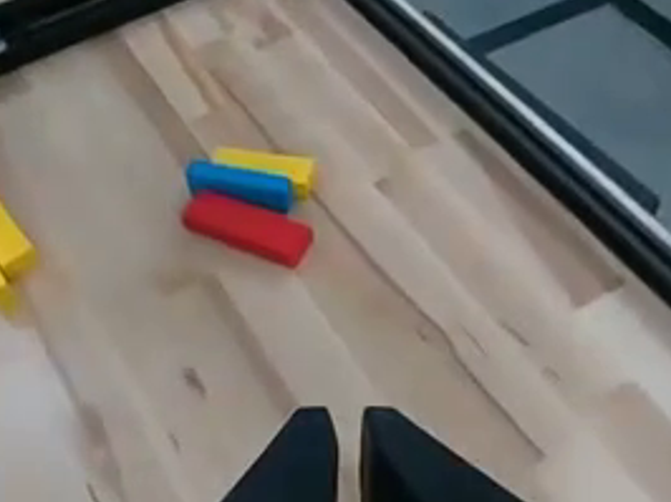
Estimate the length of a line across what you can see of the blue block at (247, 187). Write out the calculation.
True size ≈ 7.7 cm
Opposite edges: (188, 176), (292, 196)
Size in pixels = √((292 - 188)² + (196 - 176)²) = 106 px
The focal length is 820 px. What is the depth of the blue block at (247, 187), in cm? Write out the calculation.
Distance = focal length · true size / size in pixels = 820 · 7.7 / 106 = 59.6 cm
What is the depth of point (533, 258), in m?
0.54
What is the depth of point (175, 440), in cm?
48.9
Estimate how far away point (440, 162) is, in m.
0.60
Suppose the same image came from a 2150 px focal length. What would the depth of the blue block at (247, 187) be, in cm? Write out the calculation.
Distance = focal length · true size / size in pixels = 2150 · 7.7 / 106 = 156.2 cm
